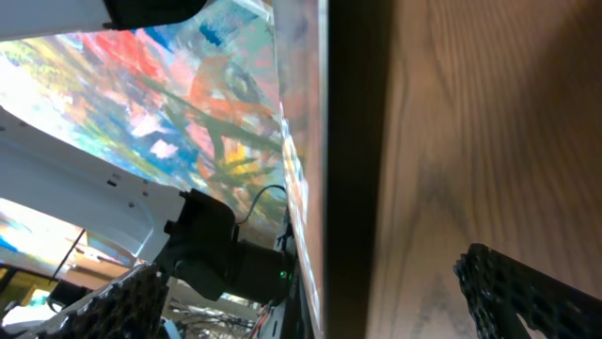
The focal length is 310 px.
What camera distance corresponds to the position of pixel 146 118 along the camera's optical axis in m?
1.131

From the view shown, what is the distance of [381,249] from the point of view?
27.7cm

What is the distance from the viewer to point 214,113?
3.396 ft

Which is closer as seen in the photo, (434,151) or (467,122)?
(467,122)

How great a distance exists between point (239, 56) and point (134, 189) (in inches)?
24.94

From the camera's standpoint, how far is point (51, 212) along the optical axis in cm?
26.0

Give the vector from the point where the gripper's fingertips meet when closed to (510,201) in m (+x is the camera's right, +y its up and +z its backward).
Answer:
(0.134, 0.014, -0.096)

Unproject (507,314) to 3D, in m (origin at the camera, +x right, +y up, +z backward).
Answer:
(0.047, -0.033, -0.068)

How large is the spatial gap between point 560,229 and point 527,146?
6.0 centimetres

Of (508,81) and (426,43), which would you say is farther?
(426,43)

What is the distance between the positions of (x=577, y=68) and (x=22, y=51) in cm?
138.2

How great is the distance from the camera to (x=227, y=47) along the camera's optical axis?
827mm

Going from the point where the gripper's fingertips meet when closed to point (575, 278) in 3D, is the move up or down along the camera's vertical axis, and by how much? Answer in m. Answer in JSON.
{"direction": "down", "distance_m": 0.019}

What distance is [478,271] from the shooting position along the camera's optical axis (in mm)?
81

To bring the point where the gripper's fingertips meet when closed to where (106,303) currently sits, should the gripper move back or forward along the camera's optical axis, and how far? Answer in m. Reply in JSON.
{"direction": "back", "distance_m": 0.021}

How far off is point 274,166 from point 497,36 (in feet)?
3.248

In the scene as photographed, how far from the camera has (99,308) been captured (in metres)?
0.071

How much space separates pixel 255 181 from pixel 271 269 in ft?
3.236

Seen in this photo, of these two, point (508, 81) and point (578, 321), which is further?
point (508, 81)

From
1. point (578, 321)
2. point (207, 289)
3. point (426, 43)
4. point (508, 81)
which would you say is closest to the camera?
point (578, 321)

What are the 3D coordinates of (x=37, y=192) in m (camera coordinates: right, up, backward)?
(-0.221, -0.021, -0.255)

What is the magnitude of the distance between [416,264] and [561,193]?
0.347ft

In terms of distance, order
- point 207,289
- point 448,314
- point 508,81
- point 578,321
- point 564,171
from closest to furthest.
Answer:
point 578,321, point 564,171, point 448,314, point 508,81, point 207,289

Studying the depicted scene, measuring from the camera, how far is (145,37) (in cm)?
85.4

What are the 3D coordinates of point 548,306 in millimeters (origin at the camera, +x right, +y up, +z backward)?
(52, -29, -63)

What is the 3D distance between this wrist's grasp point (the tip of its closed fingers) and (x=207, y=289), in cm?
26.0

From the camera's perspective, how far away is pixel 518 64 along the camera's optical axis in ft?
0.753
